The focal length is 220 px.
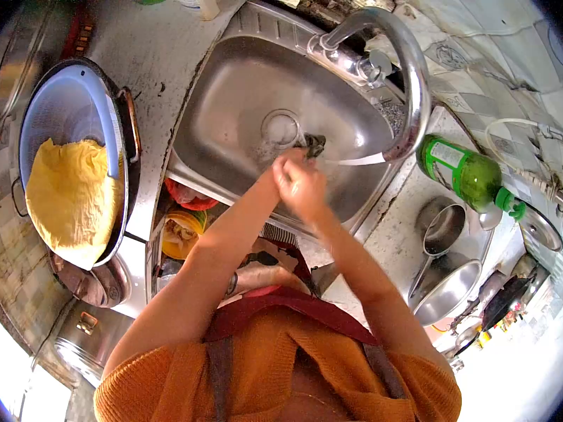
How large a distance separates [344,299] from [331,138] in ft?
1.483

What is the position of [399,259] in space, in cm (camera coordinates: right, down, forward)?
(33.4, 13.5, 53.6)

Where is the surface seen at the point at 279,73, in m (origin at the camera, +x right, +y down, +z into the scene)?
(-0.004, -0.331, 0.444)

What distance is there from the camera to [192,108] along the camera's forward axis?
1.547 ft

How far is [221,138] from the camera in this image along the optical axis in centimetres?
53.4

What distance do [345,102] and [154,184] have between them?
496 millimetres

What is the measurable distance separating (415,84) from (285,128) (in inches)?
17.48

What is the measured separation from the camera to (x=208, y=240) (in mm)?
327

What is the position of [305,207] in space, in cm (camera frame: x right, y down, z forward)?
(4.7, -0.6, 41.9)

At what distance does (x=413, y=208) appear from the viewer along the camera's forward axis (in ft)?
1.504

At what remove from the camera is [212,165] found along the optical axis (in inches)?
22.37

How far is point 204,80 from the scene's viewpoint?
0.423 meters

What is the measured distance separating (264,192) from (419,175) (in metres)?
0.357

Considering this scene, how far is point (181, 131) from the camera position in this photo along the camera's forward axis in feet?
1.645

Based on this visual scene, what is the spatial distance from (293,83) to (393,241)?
0.468 metres

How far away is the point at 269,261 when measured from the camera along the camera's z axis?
0.553 m

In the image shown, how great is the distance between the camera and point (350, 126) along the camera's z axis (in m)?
0.537
